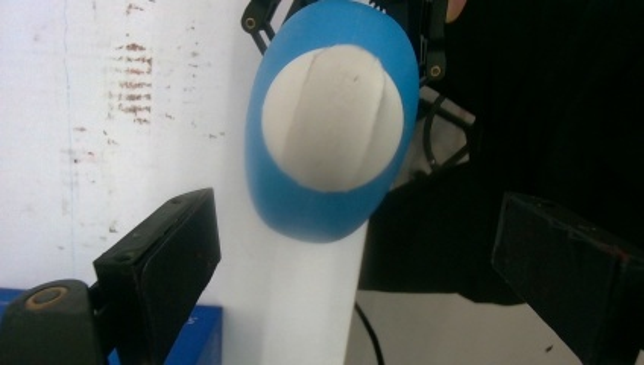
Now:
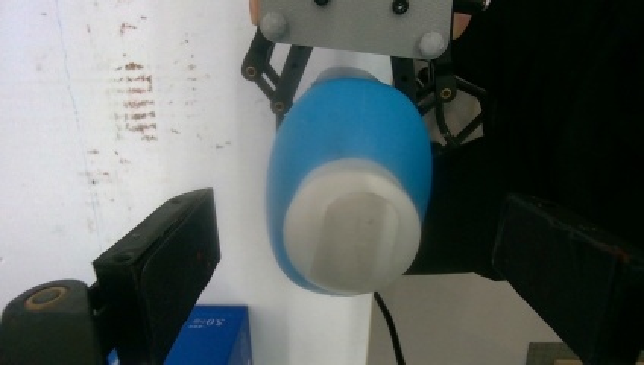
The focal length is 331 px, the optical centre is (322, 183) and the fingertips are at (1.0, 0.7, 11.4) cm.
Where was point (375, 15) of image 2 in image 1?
out of view
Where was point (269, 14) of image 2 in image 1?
out of view
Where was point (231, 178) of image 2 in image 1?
[221, 170]
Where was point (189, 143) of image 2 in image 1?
[182, 130]
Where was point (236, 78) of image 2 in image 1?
[237, 69]
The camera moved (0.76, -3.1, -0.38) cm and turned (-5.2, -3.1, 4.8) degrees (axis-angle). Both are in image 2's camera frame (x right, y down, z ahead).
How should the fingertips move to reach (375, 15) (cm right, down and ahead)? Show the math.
In image 1: out of view, so can't triangulate
Depth ≈ 13.9 cm
Right of the camera = (x - centre x) * depth / focal length = (375 - 322) * 13.9 / 331 = 2.2 cm
Down from the camera = (y - centre y) * depth / focal length = (15 - 183) * 13.9 / 331 = -7.1 cm
From the fingertips = (right, down, depth) - fingertips = (2.2, -7.1, 13.9) - (1.0, 0.7, 11.4) = (1.2, -7.8, 2.5) cm
Is that point where the fingertips would close? no
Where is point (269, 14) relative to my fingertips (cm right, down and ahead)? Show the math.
In image 1: out of view, so can't triangulate
Depth ≈ 14.2 cm
Right of the camera = (x - centre x) * depth / focal length = (269 - 322) * 14.2 / 331 = -2.3 cm
Down from the camera = (y - centre y) * depth / focal length = (14 - 183) * 14.2 / 331 = -7.3 cm
From the fingertips = (right, down, depth) - fingertips = (-2.3, -7.3, 14.2) - (1.0, 0.7, 11.4) = (-3.3, -8.0, 2.8) cm
Is that point where the fingertips would close? no
